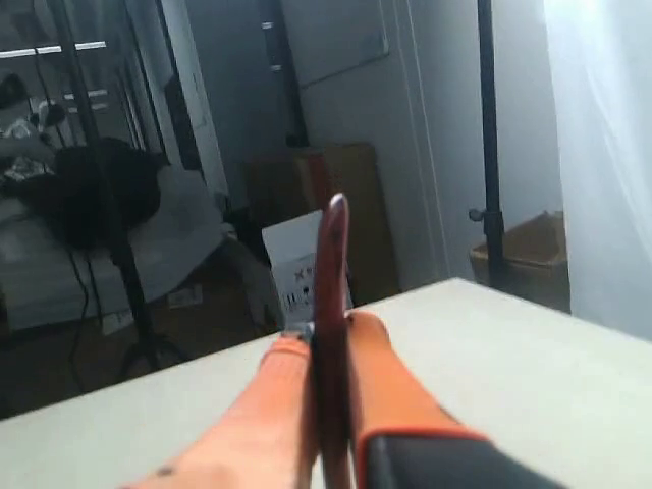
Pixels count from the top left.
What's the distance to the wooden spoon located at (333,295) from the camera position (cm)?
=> Around 10.6 cm.
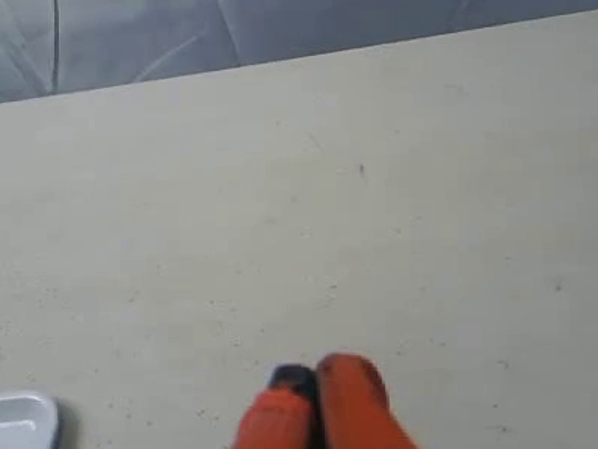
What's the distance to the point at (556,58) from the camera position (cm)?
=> Around 61.9 cm.
